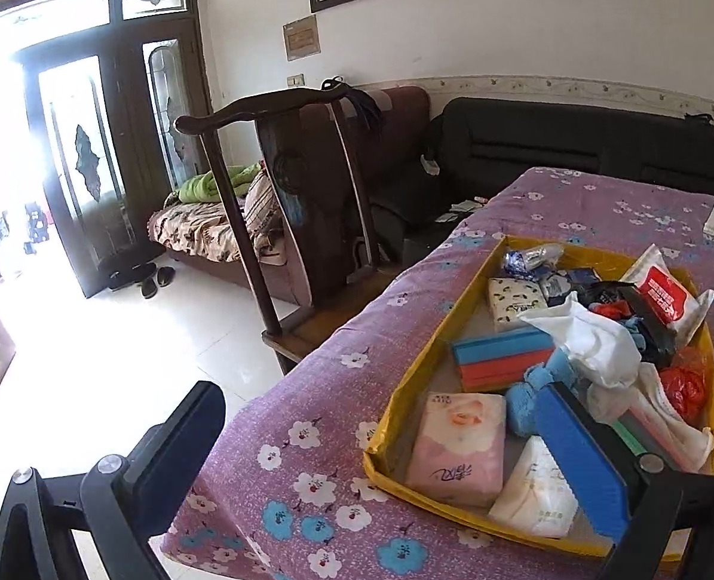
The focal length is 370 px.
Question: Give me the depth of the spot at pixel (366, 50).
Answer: 1.9 m

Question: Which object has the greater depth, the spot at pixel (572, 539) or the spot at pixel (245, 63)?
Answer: The spot at pixel (245, 63)

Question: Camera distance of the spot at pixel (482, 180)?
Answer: 1.6 m

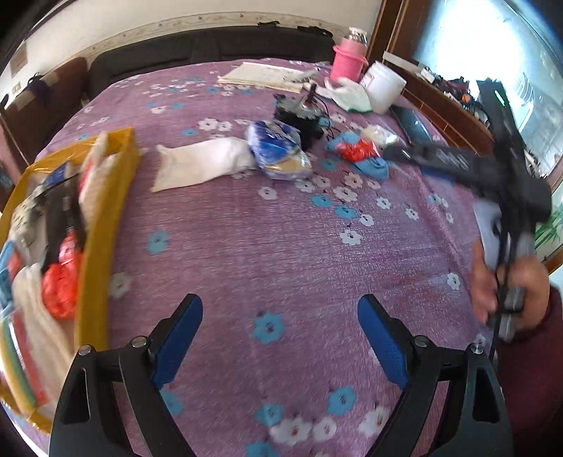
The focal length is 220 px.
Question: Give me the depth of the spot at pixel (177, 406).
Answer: 0.1 m

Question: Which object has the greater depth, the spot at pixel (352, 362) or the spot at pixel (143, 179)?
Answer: The spot at pixel (143, 179)

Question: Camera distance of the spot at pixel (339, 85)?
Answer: 0.4 m

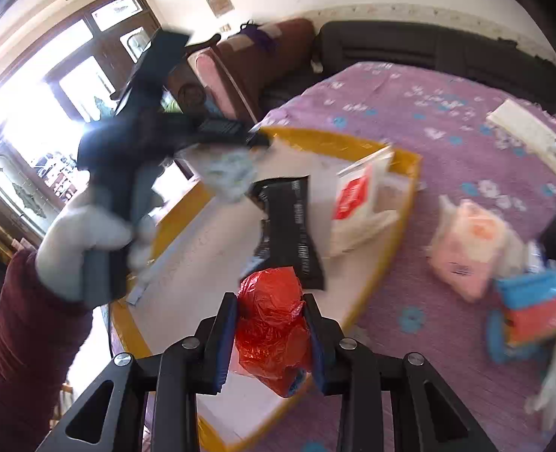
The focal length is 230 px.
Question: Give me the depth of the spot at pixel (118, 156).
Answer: 0.1 m

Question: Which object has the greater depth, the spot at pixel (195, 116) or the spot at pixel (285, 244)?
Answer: The spot at pixel (285, 244)

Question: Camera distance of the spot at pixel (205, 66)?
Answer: 1.0 m

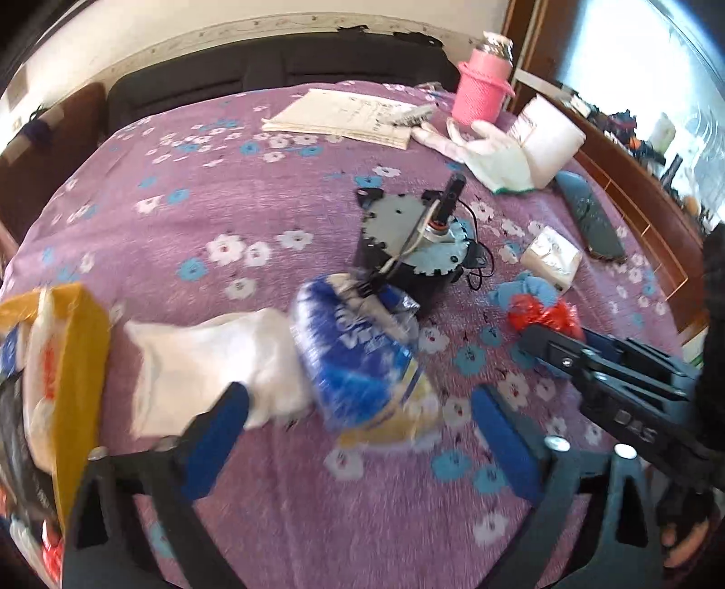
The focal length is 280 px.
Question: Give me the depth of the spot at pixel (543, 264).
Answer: 0.2 m

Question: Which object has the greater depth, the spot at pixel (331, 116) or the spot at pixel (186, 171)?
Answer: The spot at pixel (331, 116)

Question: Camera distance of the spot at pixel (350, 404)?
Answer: 0.1 m

